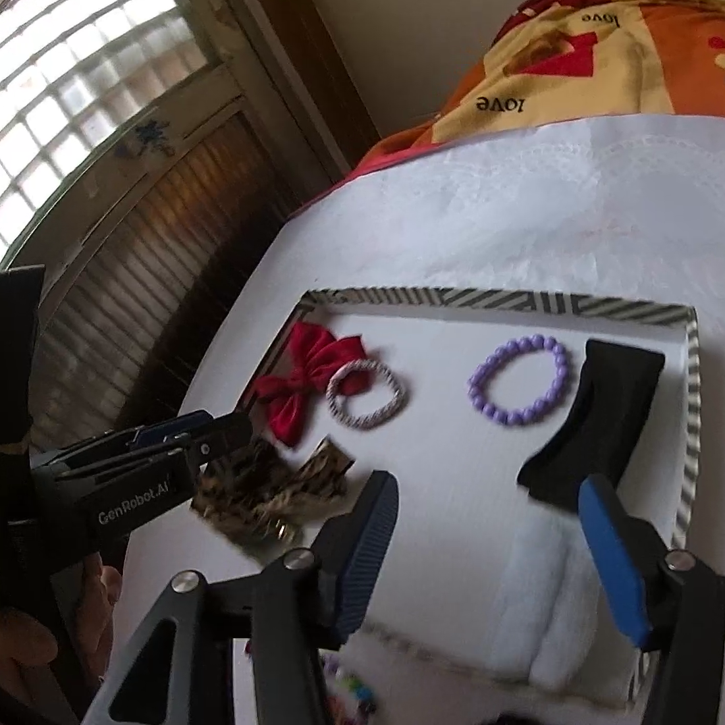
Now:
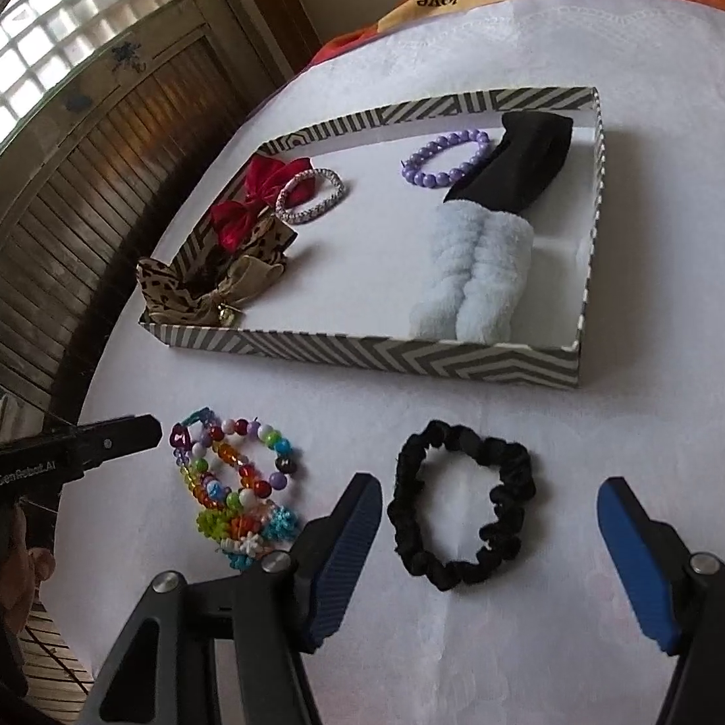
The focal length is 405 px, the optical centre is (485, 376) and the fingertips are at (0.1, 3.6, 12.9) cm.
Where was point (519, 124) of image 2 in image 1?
[605, 364]
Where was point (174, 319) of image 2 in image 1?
[231, 529]
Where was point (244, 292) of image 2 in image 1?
[302, 514]
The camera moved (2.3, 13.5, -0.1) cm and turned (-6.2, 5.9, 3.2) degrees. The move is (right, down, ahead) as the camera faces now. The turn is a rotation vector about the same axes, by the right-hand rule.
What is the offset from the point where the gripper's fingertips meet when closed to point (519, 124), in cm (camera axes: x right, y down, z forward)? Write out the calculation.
In image 1: (605, 364)
Lens distortion: too large to triangulate
Estimated depth: about 22.5 cm
Right of the camera: about 2.2 cm
Down from the camera: about -16.3 cm
Offset = (right, down, depth) - fingertips = (2.2, -16.3, 22.5) - (0.1, 3.6, 12.9) = (2.1, -19.9, 9.6) cm
Would the fingertips close on that exact spot? no
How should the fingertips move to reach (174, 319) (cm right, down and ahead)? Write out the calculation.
In image 1: (231, 529)
Lens distortion: too large to triangulate
Estimated depth: about 22.1 cm
Right of the camera: about -21.9 cm
Down from the camera: about -4.1 cm
Offset = (right, down, depth) - fingertips = (-21.9, -4.1, 22.1) - (0.1, 3.6, 12.9) = (-22.0, -7.7, 9.2) cm
Would the fingertips close on that exact spot? no
